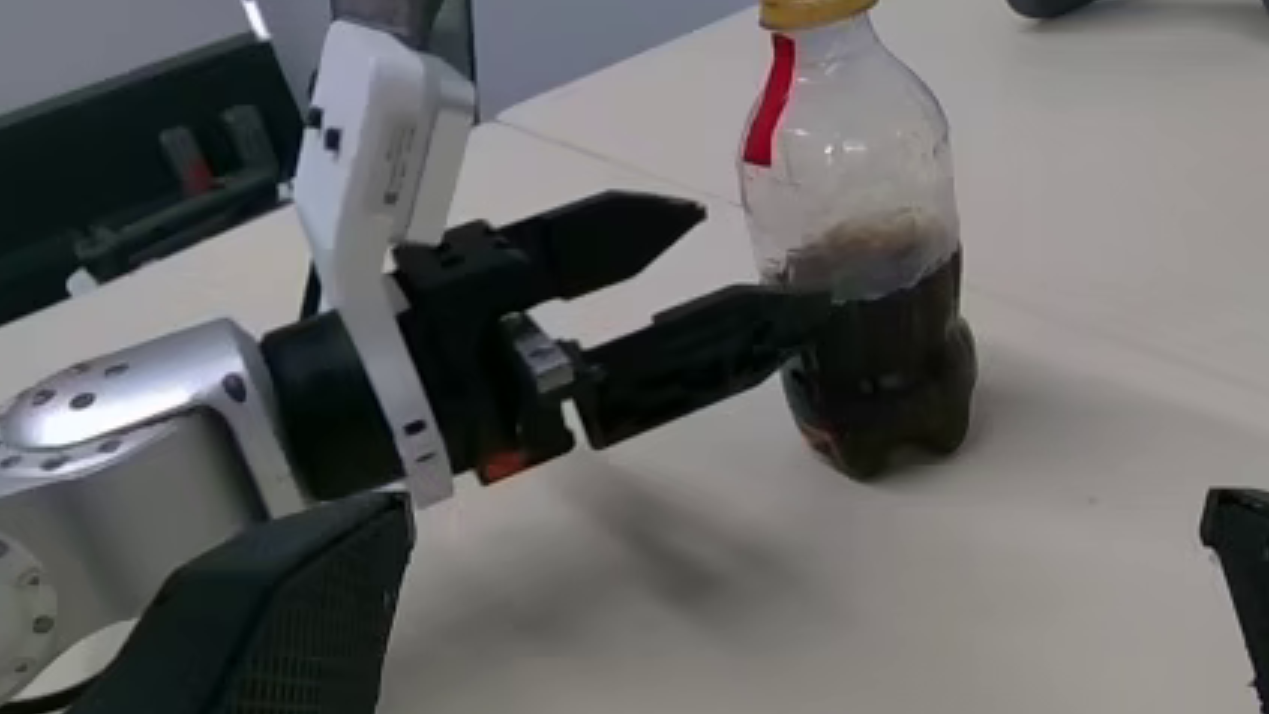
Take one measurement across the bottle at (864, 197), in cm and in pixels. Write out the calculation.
True size ≈ 5.7 cm
Edges: (746, 212), (951, 187)
Size in pixels = √((951 − 746)² + (212 − 187)²) = 207 px
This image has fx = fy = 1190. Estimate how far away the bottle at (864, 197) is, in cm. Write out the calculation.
Distance = focal length × true size / size in pixels = 1190 × 5.7 / 207 = 32.8 cm
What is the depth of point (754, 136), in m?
0.322
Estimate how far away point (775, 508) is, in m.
0.363
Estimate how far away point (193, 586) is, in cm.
7.7
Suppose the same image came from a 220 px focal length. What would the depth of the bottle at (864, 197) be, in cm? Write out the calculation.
Distance = focal length × true size / size in pixels = 220 × 5.7 / 207 = 6.1 cm
